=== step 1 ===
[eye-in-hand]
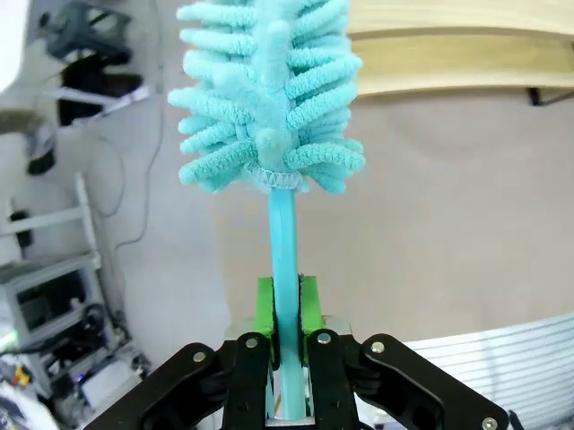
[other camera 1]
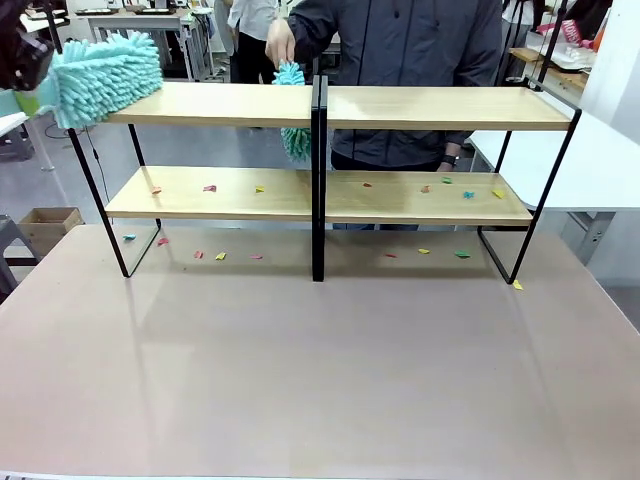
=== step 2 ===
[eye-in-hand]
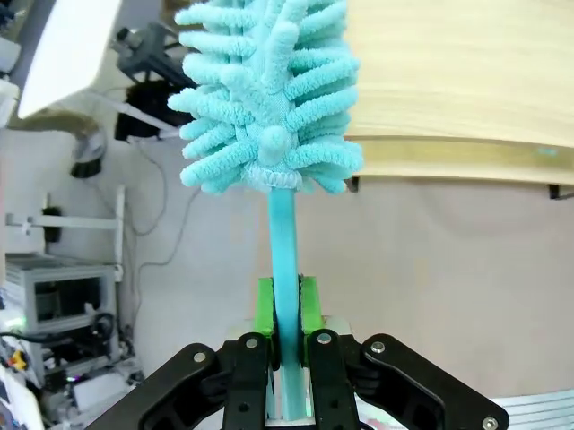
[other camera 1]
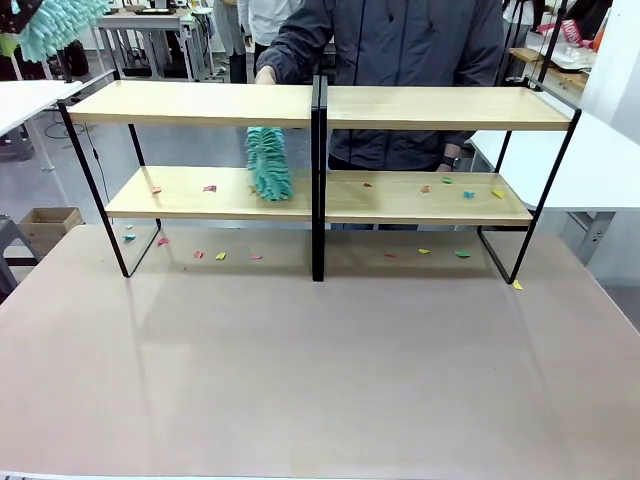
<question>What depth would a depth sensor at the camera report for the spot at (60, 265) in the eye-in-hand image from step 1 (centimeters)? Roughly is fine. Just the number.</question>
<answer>142</answer>
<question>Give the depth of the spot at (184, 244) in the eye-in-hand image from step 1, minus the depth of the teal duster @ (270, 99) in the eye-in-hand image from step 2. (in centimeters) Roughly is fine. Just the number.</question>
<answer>149</answer>
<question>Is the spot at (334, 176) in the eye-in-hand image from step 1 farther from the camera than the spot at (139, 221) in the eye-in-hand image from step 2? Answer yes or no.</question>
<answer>No</answer>
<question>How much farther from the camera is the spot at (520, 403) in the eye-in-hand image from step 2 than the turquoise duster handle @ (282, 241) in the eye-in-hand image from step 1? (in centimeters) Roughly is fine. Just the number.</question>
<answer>37</answer>
